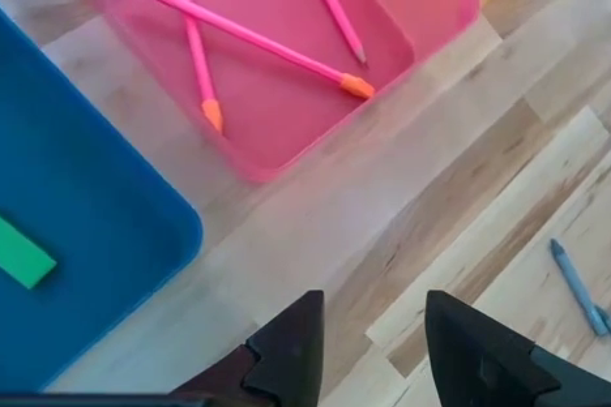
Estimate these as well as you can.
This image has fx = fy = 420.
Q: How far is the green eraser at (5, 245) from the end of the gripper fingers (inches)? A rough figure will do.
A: Approximately 9in
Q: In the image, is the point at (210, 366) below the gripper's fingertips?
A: Yes
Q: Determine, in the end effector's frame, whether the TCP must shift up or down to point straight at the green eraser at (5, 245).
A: Down
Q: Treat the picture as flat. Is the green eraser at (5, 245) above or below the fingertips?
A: Above
